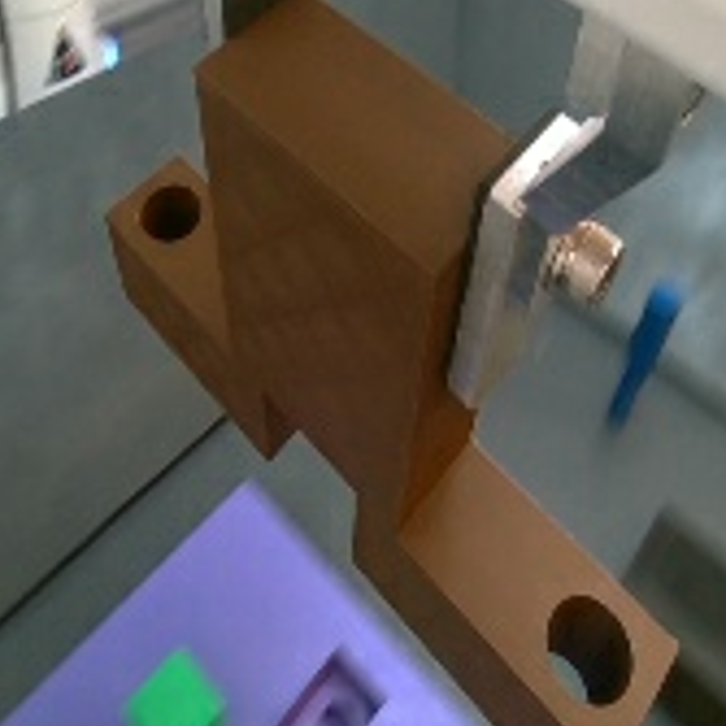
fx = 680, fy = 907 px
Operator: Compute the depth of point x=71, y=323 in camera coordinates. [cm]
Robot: 43.9 centimeters
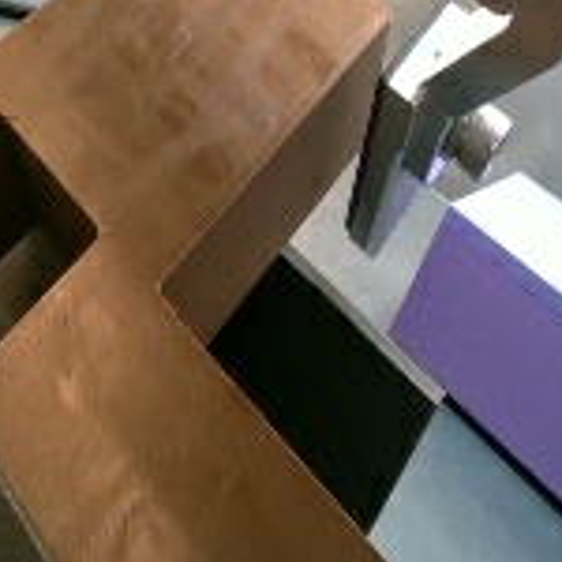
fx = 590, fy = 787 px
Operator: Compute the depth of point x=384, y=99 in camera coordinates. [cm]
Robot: 11.6 centimeters
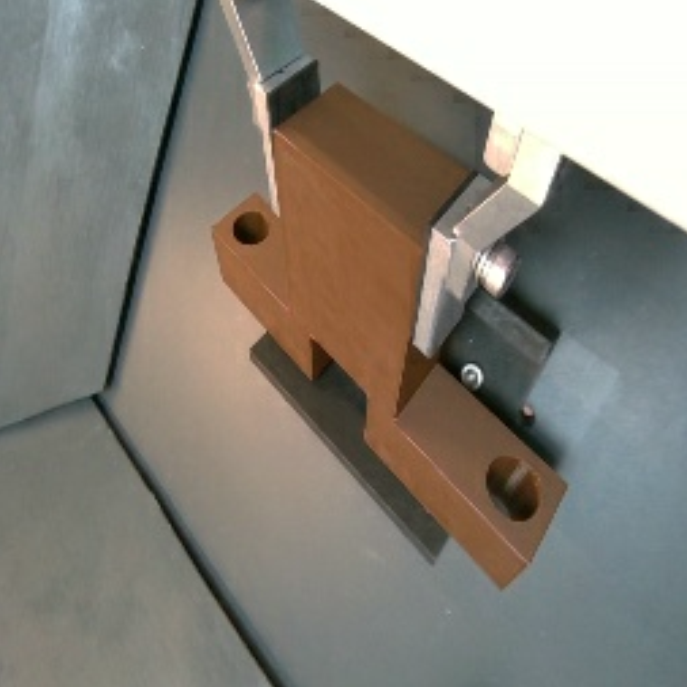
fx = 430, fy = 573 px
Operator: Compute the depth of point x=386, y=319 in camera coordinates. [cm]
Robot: 13.6 centimeters
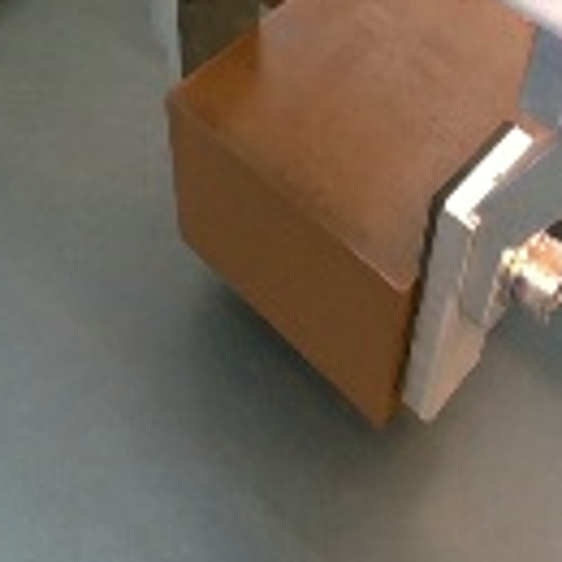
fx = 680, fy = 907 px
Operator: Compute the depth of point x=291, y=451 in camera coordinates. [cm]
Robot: 14.7 centimeters
